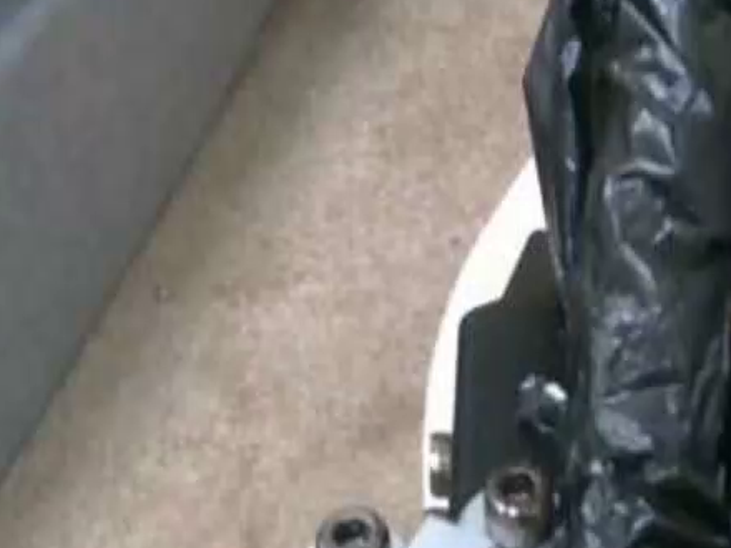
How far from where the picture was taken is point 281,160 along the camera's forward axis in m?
0.630

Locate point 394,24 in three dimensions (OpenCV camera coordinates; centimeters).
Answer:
(2.6, -15.9, 69.3)

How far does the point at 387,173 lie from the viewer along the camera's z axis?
0.594 meters

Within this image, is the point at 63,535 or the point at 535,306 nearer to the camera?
the point at 535,306

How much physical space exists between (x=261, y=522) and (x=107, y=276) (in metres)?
0.197

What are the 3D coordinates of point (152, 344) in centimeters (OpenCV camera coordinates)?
(-14.1, 3.6, 56.3)

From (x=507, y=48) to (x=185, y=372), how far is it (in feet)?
1.033

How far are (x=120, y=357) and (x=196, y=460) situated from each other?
0.321 feet

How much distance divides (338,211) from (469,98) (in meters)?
0.125

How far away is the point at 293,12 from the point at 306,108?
0.117 m

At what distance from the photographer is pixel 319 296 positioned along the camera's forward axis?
546mm

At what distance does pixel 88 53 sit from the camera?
532 millimetres

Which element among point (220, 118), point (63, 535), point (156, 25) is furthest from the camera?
point (220, 118)

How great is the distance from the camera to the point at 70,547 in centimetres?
49.8

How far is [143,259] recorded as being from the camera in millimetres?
611

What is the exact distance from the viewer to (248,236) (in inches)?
23.36

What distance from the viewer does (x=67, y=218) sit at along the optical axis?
0.539m

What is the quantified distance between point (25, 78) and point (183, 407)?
17.1 cm

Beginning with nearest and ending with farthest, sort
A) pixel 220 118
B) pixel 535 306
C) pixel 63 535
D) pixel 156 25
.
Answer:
pixel 535 306, pixel 63 535, pixel 156 25, pixel 220 118

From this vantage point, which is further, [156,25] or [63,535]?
[156,25]

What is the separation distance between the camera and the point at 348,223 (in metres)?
0.576

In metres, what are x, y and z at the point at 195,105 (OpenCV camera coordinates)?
(-0.128, -0.097, 0.645)
